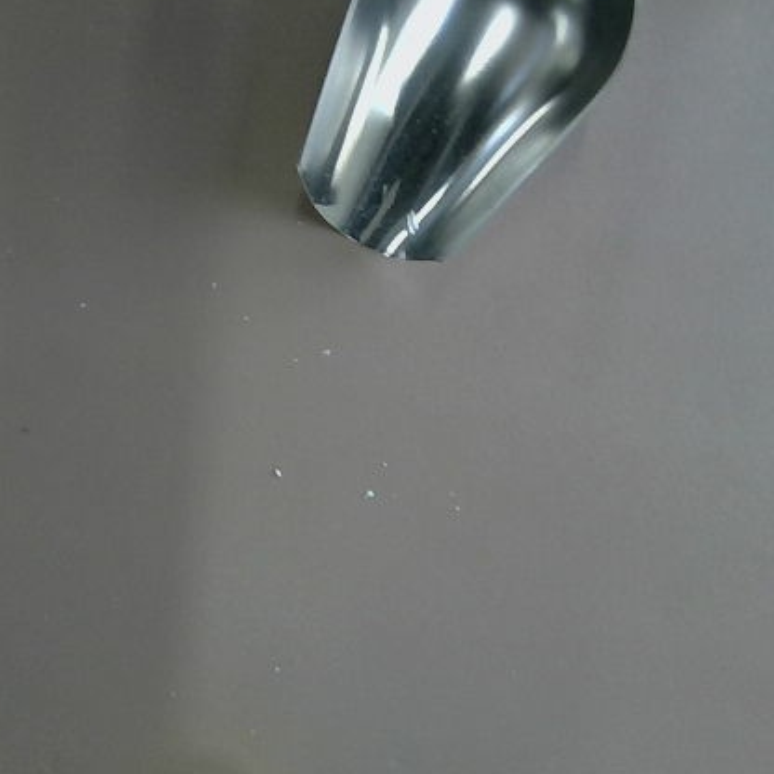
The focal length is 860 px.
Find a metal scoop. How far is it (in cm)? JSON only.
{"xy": [488, 25], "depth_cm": 30.6}
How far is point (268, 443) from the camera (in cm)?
35.9
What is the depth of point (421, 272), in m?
0.35
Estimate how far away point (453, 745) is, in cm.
37.4
